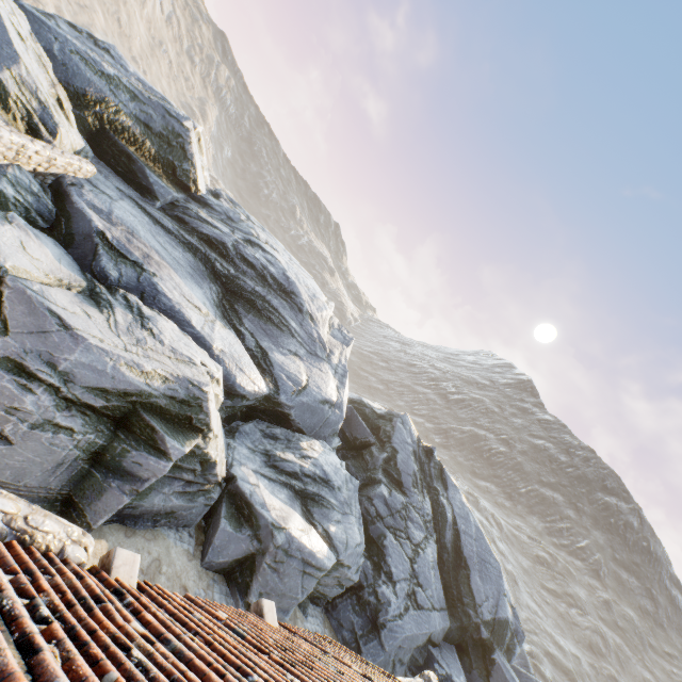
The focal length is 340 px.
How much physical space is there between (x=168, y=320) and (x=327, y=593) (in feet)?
37.9

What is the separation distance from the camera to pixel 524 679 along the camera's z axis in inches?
778

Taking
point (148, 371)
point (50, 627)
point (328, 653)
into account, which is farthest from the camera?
point (148, 371)

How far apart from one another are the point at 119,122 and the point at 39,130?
16.7 feet

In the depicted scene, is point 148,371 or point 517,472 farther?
point 517,472

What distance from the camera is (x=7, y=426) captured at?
5520 mm

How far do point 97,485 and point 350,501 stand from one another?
9.96 m

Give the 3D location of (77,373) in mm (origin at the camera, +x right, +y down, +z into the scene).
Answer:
(-4752, 586, 6145)

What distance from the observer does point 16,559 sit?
3145 mm

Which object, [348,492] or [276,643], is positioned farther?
[348,492]

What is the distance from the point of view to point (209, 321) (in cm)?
1252

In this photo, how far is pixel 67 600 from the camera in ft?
8.92

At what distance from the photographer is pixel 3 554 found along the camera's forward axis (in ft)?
9.91

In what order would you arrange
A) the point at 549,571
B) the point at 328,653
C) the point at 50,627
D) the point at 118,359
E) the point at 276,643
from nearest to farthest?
the point at 50,627 → the point at 276,643 → the point at 328,653 → the point at 118,359 → the point at 549,571

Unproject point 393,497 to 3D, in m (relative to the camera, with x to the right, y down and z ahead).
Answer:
(2.70, 7.99, 17.45)

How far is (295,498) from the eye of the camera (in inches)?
487

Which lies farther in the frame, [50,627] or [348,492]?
[348,492]

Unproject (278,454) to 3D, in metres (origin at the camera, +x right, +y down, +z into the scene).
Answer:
(-2.40, 4.36, 13.10)

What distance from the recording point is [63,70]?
1222cm

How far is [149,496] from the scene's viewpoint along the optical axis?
8.29m

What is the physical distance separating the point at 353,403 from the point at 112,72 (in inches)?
854

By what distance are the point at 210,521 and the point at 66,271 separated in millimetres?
8125

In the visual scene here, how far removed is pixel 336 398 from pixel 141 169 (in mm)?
13303
